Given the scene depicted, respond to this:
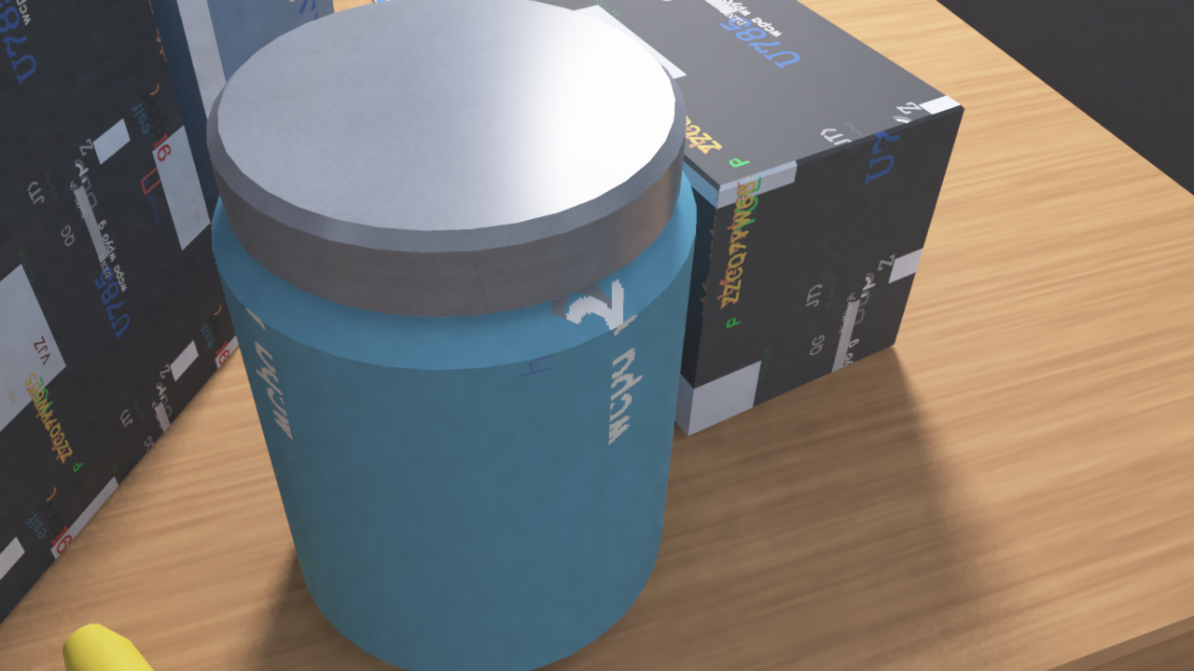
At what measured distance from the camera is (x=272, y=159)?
0.147 meters

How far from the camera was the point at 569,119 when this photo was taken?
0.156 meters

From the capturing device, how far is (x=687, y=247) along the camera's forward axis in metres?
0.167

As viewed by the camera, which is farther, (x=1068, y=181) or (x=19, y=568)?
(x=1068, y=181)

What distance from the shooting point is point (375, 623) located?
0.196 metres

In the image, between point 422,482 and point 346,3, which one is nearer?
point 422,482

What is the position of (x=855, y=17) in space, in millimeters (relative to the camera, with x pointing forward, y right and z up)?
(422, 103, 126)

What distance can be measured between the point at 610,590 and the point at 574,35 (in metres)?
0.101

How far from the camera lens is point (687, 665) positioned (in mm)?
212

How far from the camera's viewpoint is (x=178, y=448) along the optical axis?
0.249 metres

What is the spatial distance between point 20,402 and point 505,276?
119 mm

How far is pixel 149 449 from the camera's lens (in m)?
0.249

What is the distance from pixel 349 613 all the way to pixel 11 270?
0.088 m

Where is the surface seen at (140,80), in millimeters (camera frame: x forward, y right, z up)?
(215, -92, 52)

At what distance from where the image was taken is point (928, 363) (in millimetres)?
277

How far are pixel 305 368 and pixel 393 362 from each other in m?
0.015

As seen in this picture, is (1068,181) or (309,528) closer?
(309,528)
